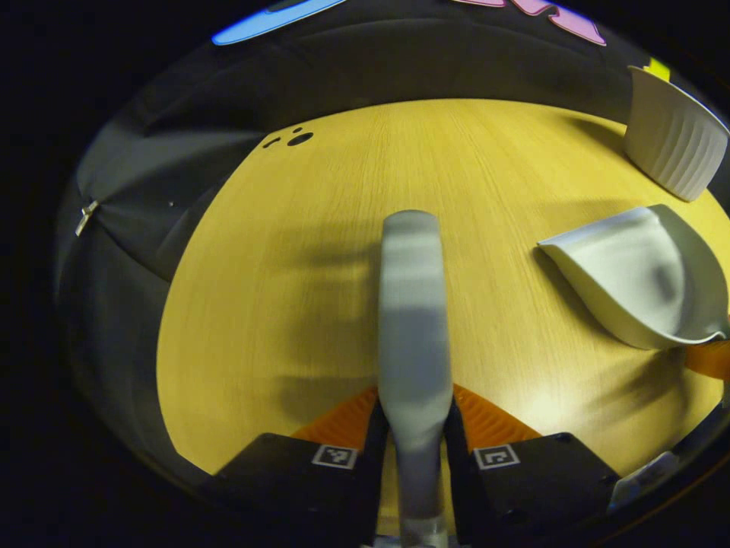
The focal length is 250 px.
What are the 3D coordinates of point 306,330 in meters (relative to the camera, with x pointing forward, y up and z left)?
(0.188, -0.051, 0.049)

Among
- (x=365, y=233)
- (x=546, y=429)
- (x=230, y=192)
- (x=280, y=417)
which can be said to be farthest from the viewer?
(x=230, y=192)

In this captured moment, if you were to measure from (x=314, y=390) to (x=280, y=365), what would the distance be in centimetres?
3.8

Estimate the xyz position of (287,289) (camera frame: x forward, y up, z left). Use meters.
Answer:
(0.213, -0.016, 0.071)

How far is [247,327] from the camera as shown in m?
0.204

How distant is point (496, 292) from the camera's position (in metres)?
0.161

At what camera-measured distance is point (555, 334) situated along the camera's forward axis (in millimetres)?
132

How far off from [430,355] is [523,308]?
0.316 ft

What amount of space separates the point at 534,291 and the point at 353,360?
5.92 inches

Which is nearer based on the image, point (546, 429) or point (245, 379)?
point (546, 429)

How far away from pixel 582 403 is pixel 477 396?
0.094 metres

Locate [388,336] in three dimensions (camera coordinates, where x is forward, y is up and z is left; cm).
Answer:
(11.6, -3.5, -1.1)

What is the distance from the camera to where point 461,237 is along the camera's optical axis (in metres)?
0.193

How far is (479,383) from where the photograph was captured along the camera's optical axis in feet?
0.441

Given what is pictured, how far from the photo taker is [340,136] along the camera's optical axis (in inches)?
13.97

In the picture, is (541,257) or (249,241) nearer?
(541,257)

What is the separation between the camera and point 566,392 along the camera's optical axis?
0.107m

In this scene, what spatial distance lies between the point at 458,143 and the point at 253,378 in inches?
15.21

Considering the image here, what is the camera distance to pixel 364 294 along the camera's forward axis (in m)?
0.191

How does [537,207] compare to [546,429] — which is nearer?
[546,429]

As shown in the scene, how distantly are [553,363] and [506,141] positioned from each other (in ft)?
1.076

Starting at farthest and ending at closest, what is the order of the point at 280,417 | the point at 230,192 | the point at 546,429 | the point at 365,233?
the point at 230,192
the point at 365,233
the point at 280,417
the point at 546,429

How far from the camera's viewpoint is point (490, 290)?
164 millimetres
